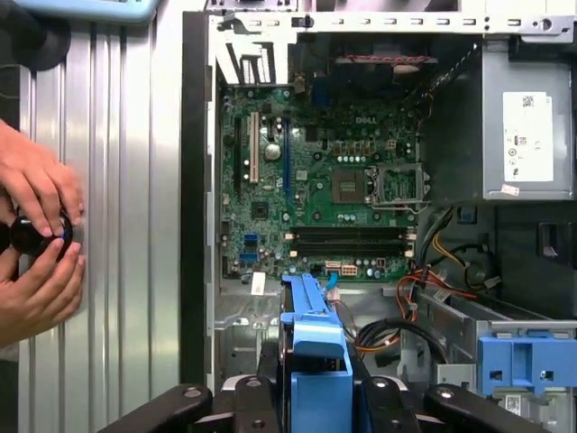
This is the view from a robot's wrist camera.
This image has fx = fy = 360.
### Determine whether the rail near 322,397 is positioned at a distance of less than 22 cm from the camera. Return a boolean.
True

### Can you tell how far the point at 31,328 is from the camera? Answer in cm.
43.7

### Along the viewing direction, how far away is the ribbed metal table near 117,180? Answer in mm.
467

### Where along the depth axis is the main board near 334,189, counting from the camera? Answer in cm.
44.6

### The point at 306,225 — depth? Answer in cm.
44.7

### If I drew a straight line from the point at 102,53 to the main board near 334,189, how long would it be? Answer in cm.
35.5

